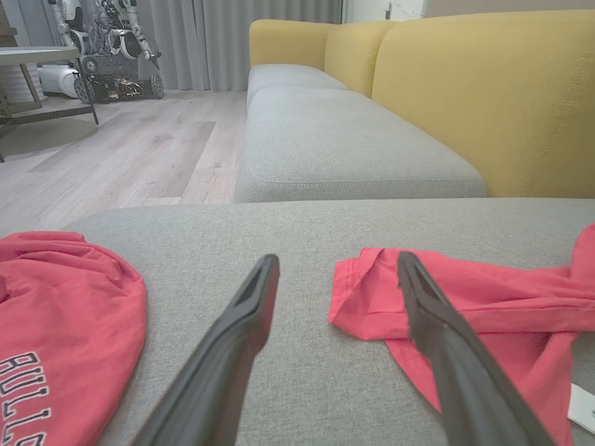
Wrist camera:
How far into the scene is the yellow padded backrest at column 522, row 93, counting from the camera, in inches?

Around 23.6 in.

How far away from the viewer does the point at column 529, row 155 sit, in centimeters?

Around 59.4 cm.

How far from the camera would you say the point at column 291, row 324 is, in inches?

Around 9.5 in.

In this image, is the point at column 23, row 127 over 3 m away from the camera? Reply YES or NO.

NO.

